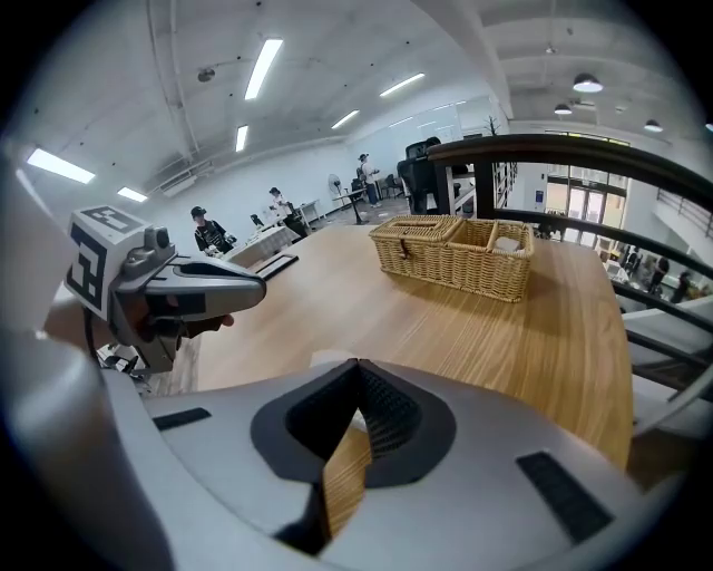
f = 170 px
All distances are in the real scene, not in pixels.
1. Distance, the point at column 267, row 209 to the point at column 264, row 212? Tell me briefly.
They're about 0.15m apart.
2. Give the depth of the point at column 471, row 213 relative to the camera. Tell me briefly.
Close to 2.47m.
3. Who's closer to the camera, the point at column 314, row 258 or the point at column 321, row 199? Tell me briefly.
The point at column 314, row 258 is closest.
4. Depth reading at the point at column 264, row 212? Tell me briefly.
4.59m.
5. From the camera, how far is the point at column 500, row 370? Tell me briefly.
Depth: 0.16m.
